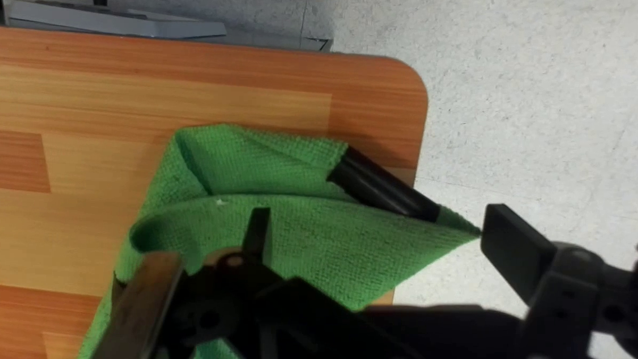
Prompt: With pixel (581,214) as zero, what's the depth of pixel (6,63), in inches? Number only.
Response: -21.2

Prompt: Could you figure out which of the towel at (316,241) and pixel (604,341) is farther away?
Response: pixel (604,341)

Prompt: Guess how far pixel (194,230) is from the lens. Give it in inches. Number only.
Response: 7.0

